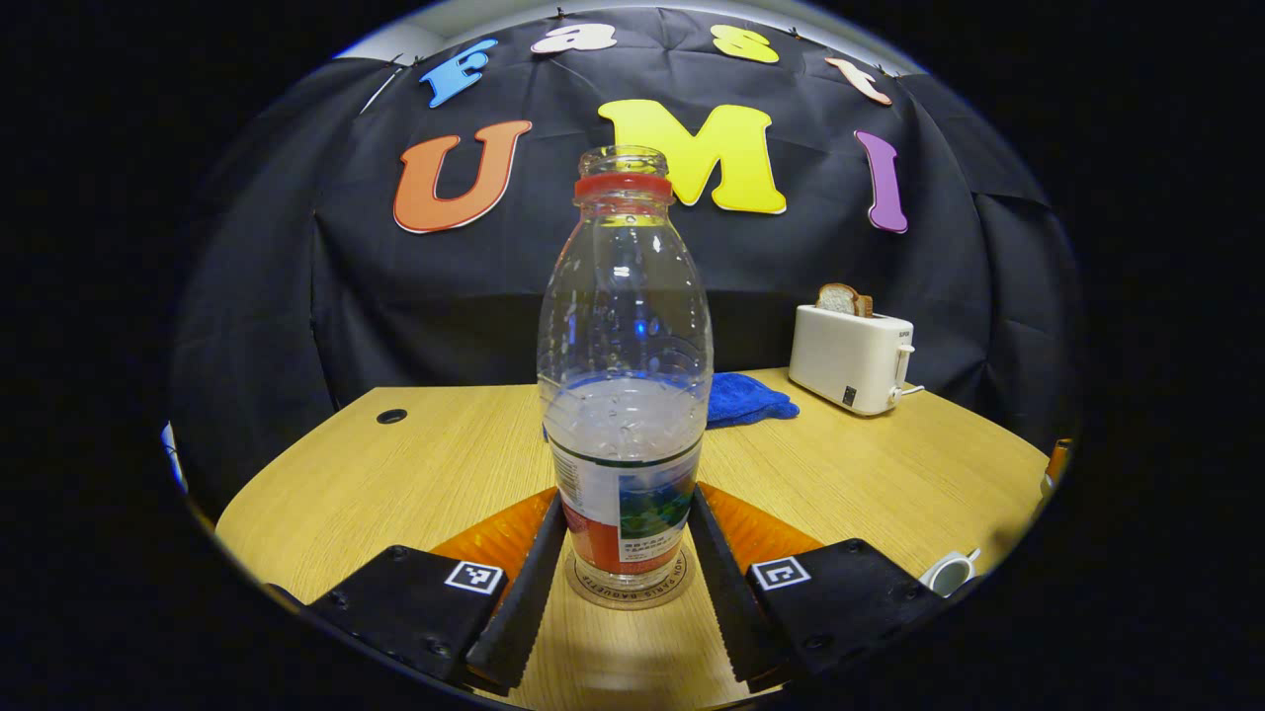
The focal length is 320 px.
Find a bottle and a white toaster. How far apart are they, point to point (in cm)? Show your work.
Bottle: pixel (626, 322), depth ≈ 8.4 cm
White toaster: pixel (850, 349), depth ≈ 37.8 cm
Difference across the image ≈ 32.1 cm
Depth difference = 37.8 - 8.4 = 29.4 cm
Straight-line distance = √(difference across the image² + depth difference²) = √(32.1² + 29.4²) = 43.5 cm
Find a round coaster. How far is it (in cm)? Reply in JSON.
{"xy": [608, 598], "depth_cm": 13.3}
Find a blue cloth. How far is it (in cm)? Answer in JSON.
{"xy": [744, 401], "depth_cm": 39.1}
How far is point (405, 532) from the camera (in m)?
0.18
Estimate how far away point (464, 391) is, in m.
0.51
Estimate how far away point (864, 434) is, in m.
0.32
